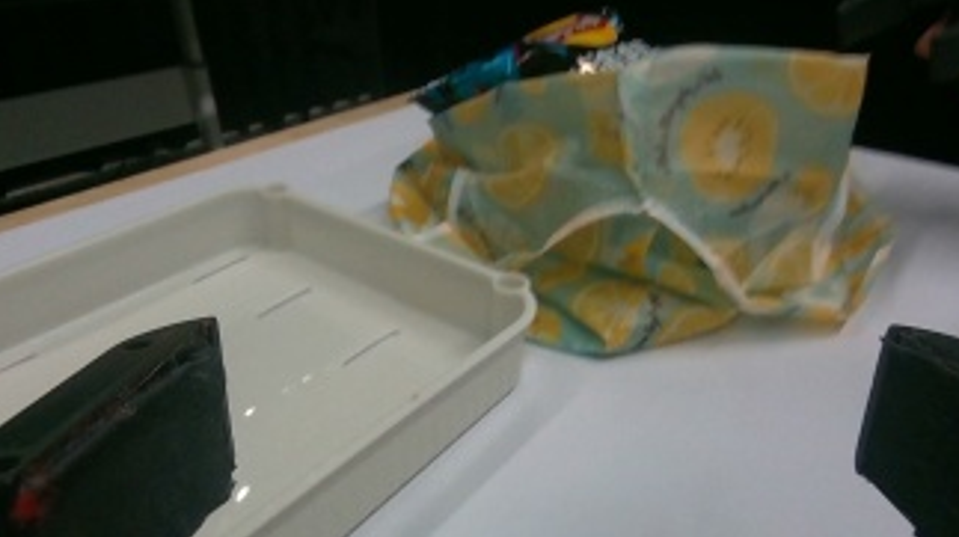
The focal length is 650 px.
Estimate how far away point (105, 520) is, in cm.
6.7
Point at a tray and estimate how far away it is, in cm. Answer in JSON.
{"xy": [372, 327], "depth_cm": 32.0}
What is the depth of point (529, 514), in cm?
23.1
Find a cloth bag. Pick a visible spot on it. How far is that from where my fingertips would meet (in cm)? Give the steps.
Where the fingertips would meet: at (539, 366), depth ≈ 11.4 cm
Cloth bag: at (642, 182), depth ≈ 29.6 cm
Ahead = object depth - fingertip depth = 29.6 - 11.4 = 18.2 cm
Right of the fingertips ≈ 6.3 cm
Down from the fingertips ≈ -7.3 cm
Distance = √(ahead² + right² + down²) = √(18.2² + 6.3² + (-7.3)²) = 20.6 cm
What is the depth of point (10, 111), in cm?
146.2
